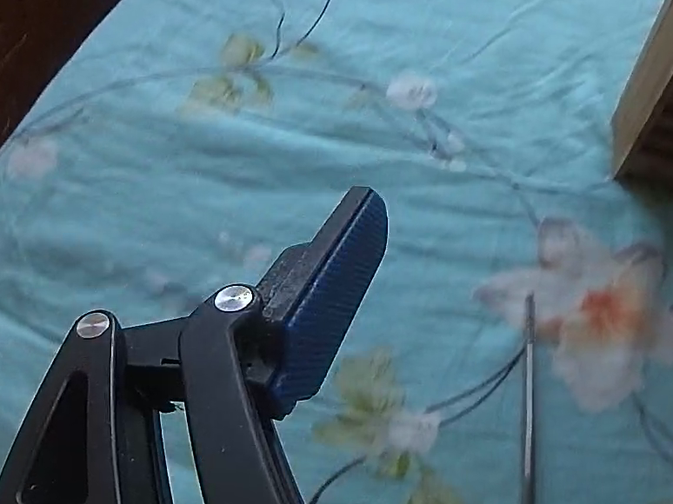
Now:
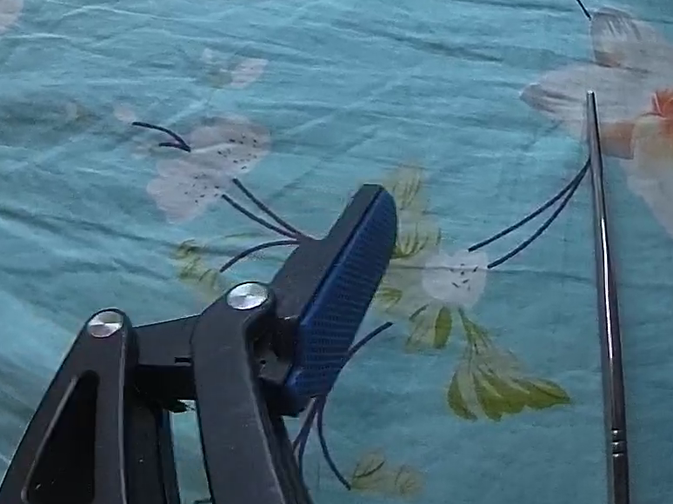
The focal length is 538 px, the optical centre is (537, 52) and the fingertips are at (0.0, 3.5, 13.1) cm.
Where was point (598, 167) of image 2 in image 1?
[530, 353]
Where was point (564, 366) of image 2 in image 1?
[492, 498]
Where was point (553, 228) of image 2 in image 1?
[491, 399]
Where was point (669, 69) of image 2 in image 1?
[600, 271]
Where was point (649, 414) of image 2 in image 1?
out of view
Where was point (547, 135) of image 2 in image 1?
[492, 326]
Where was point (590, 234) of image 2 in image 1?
[519, 404]
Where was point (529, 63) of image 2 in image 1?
[483, 266]
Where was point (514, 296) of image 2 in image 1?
[457, 447]
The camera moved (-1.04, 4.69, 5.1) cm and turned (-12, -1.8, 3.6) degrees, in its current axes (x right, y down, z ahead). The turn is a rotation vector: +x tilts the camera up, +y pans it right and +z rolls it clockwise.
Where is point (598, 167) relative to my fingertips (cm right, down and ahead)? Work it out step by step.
In image 1: (530, 353)
Lens distortion: too large to triangulate
Depth by eye ≈ 18.4 cm
Right of the camera = (x − centre x) × depth / focal length = (598 − 537) × 18.4 / 538 = 2.1 cm
Down from the camera = (y − centre y) × depth / focal length = (167 − 52) × 18.4 / 538 = 3.9 cm
From the fingertips = (right, down, depth) − fingertips = (2.1, 3.9, 18.4) − (0.0, 3.5, 13.1) = (2.1, 0.4, 5.3) cm
Is that point where the fingertips would close? no
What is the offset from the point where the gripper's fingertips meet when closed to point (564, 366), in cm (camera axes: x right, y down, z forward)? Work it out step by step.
In image 1: (492, 498)
Lens distortion: too large to triangulate
Depth by eye ≈ 13.7 cm
Right of the camera ≈ 0.8 cm
Down from the camera ≈ 9.1 cm
From the fingertips = (right, down, depth) − fingertips = (0.8, 9.1, 13.7) − (0.0, 3.5, 13.1) = (0.8, 5.6, 0.6) cm
Is that point where the fingertips would close? no
